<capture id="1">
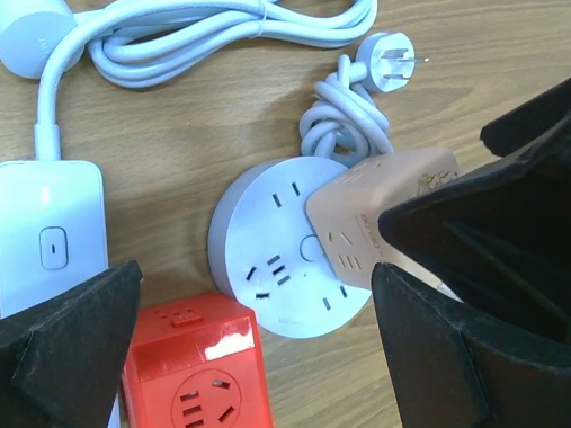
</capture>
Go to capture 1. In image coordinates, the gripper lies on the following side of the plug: right.
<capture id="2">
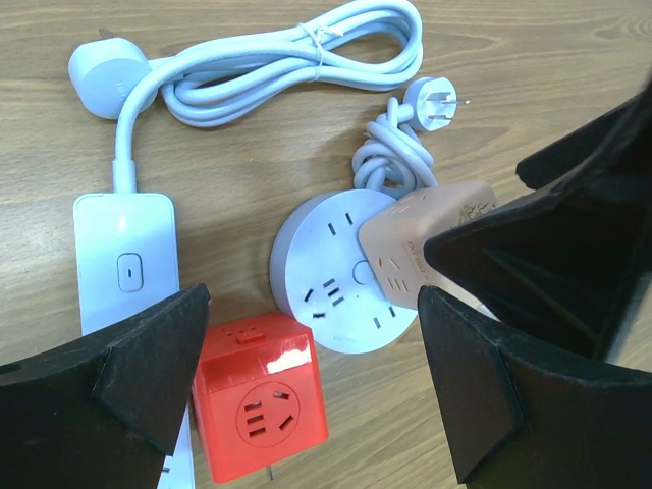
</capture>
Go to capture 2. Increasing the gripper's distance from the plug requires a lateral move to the right.
